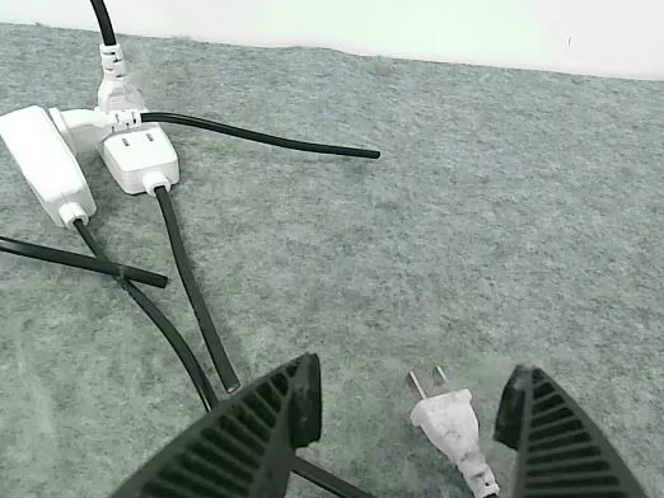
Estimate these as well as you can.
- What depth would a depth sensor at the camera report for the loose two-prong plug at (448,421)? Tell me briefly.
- 196 mm or so.
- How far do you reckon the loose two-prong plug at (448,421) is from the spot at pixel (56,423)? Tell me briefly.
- Roughly 132 mm.
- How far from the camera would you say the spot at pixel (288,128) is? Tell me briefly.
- Looks like 320 mm.
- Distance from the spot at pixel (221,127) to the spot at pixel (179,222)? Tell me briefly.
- Looks like 52 mm.
